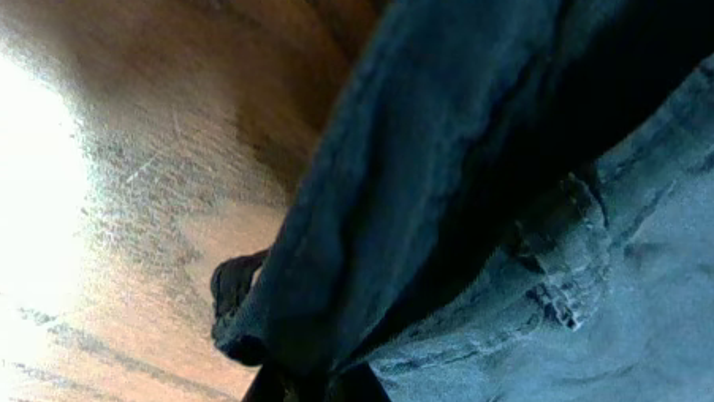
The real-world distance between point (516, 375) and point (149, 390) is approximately 0.112 m.
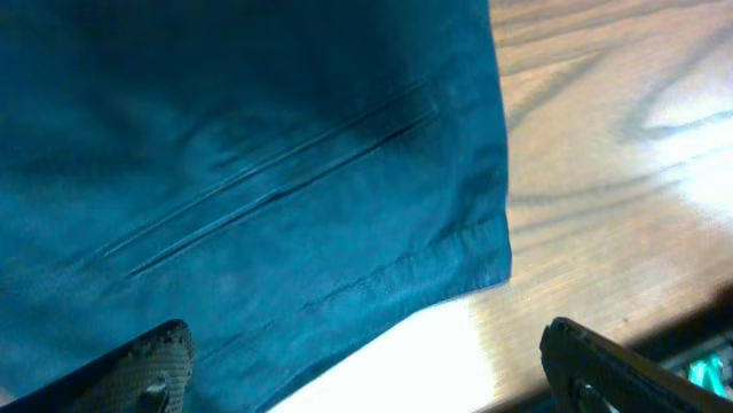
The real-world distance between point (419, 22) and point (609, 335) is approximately 0.237 m.
